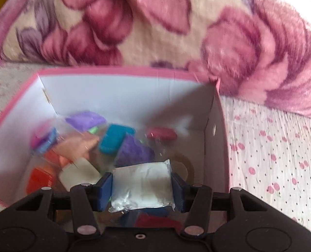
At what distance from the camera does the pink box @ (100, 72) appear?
roughly 9.2 inches

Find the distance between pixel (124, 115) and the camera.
roughly 11.3 inches

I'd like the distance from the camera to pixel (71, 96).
roughly 10.7 inches

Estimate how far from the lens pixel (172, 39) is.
roughly 11.5 inches

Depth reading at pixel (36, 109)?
roughly 10.0 inches

